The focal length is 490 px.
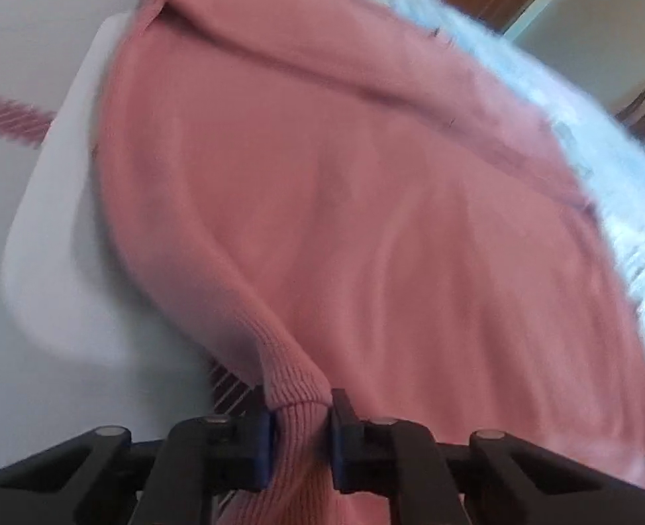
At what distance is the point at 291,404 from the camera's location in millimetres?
122

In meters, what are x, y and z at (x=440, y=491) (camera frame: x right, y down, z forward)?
(0.020, 0.037, 0.072)

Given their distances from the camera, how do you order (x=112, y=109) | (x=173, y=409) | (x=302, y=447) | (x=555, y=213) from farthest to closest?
(x=555, y=213) → (x=112, y=109) → (x=173, y=409) → (x=302, y=447)

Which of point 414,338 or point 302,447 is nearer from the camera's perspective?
point 302,447

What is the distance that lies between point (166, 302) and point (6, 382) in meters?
0.06

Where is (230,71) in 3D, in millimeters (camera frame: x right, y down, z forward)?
(-54, -114, 274)

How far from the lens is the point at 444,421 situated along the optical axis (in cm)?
20.1

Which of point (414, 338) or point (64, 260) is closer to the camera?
point (64, 260)

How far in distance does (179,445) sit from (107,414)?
0.216 ft

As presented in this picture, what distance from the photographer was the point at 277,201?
229 millimetres

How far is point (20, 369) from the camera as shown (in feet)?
0.43

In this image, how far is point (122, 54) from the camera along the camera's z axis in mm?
226

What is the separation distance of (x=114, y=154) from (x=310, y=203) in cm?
9.6

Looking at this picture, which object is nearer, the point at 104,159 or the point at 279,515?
the point at 279,515

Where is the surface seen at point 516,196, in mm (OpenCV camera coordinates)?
(162, -55, 385)

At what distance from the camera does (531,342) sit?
270 millimetres

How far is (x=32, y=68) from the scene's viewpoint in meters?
0.20

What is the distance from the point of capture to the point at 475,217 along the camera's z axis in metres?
0.32

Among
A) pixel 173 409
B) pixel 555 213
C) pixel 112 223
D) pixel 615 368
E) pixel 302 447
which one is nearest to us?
pixel 302 447

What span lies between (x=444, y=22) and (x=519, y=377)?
0.54 metres

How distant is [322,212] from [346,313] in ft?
0.18

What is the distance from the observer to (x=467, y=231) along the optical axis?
0.984ft

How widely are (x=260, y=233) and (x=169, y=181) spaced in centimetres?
4.6
